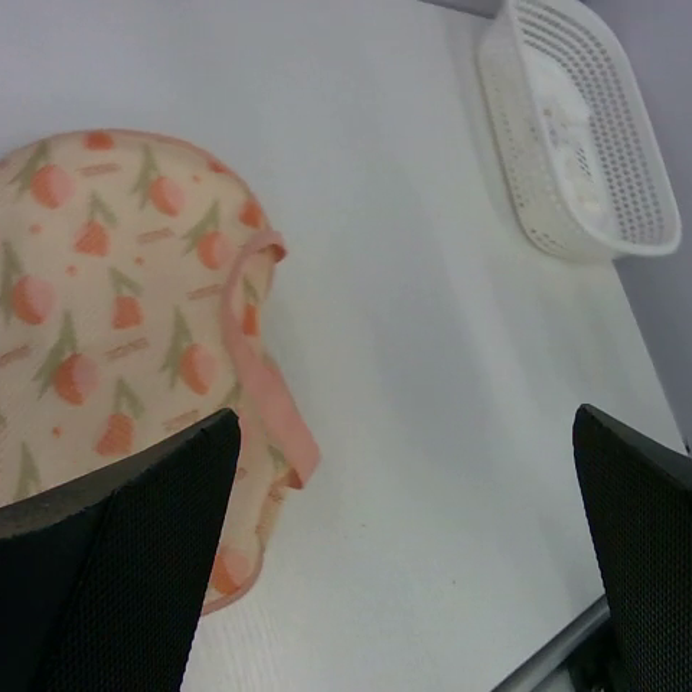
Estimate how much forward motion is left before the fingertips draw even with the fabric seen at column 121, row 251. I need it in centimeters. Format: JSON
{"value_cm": 18.3}
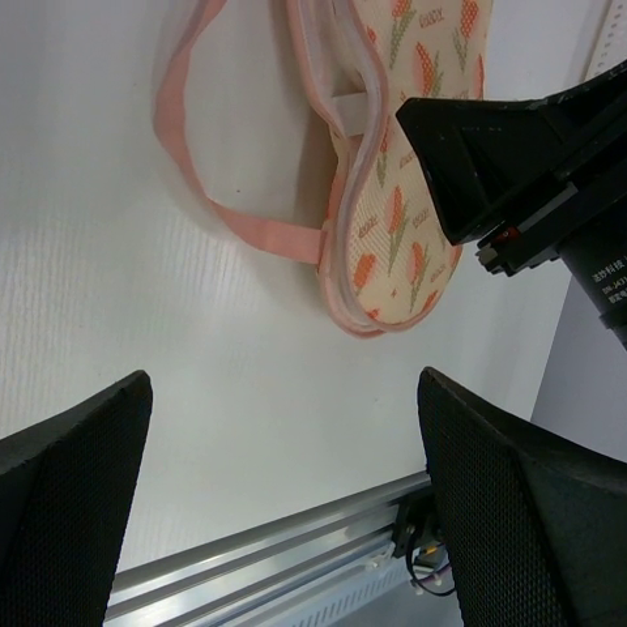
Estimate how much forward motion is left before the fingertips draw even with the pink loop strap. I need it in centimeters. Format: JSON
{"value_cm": 14.2}
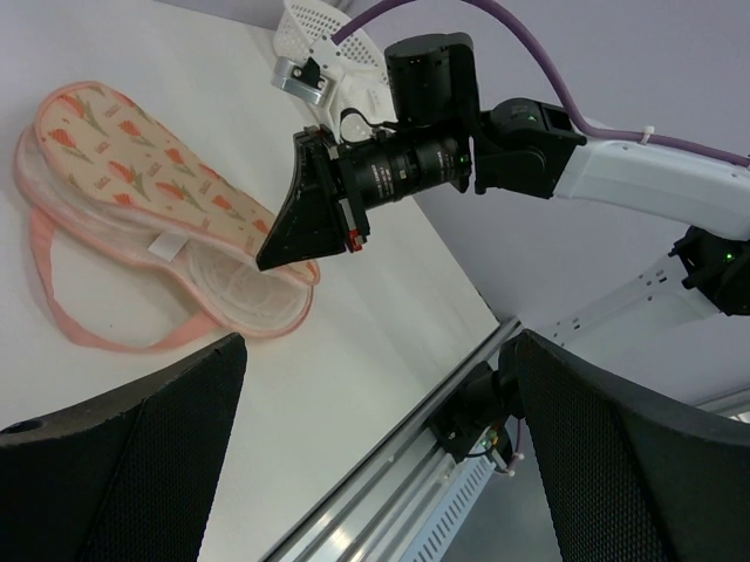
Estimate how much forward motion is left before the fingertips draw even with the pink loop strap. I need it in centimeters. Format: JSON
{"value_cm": 20.7}
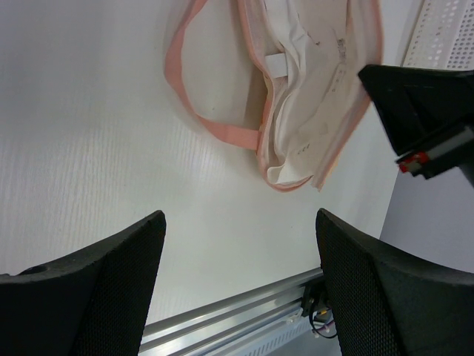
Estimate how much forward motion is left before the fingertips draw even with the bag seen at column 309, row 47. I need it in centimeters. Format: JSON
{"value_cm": 24.3}
